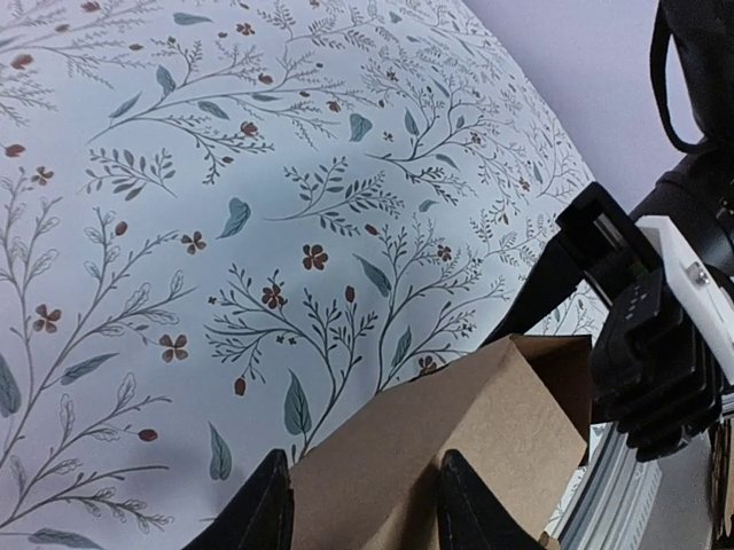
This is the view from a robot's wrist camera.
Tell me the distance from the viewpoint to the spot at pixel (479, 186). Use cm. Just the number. 34.2
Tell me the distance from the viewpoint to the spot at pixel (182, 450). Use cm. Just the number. 14.7
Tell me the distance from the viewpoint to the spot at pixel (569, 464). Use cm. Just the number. 11.8
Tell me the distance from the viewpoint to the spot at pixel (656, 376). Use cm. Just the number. 6.4
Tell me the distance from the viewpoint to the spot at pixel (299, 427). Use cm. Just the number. 18.0
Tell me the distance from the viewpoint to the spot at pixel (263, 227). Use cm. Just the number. 21.0
